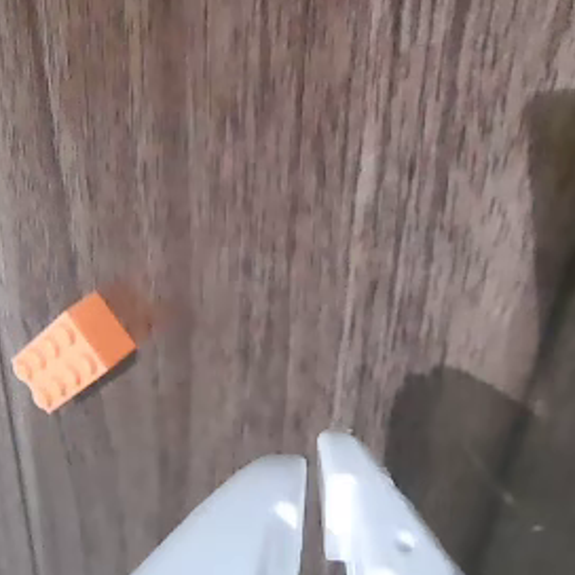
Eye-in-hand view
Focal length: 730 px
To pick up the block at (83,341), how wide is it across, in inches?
0.7 in
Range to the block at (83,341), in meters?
0.171 m
